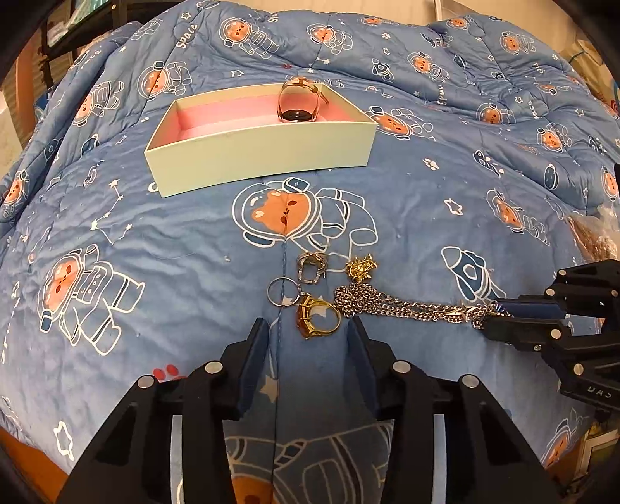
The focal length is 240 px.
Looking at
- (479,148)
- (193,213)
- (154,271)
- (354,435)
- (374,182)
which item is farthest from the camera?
(479,148)

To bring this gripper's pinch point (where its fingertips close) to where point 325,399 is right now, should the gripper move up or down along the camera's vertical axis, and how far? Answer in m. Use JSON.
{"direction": "down", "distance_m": 0.029}

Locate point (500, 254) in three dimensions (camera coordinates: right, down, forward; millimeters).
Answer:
(167, -6, 159)

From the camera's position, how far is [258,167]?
0.186 meters

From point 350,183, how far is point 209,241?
126 millimetres

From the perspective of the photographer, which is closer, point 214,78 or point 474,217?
point 474,217

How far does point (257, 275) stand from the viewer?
0.137 m

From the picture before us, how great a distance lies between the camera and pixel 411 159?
23.0cm

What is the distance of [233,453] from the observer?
75mm

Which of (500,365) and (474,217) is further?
(474,217)

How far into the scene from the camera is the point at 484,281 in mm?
141

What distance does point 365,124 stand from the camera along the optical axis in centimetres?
17.7

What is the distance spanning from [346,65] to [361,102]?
205 mm

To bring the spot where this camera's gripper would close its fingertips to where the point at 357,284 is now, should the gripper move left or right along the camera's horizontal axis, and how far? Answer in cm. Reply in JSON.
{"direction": "right", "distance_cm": 2.9}

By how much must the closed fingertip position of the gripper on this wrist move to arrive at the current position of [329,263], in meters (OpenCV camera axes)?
(0.013, -0.034, 0.016)

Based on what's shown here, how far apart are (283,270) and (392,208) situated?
10.2 cm

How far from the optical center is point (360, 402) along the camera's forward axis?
96 millimetres

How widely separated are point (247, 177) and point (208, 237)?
71 mm

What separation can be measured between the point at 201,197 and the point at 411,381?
7.35 inches

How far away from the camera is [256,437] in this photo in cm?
8.2

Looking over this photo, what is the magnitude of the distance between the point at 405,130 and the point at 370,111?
0.060m

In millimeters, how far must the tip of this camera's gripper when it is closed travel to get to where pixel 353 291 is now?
31

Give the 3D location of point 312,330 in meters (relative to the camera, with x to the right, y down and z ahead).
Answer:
(0.002, 0.036, 0.119)

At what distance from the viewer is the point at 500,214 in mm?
196

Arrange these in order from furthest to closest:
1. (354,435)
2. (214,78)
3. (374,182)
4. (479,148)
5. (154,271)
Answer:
(214,78) > (479,148) > (374,182) > (154,271) > (354,435)

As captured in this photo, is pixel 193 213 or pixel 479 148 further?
pixel 479 148

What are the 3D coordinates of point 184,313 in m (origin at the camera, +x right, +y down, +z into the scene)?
(-0.069, 0.028, 0.116)
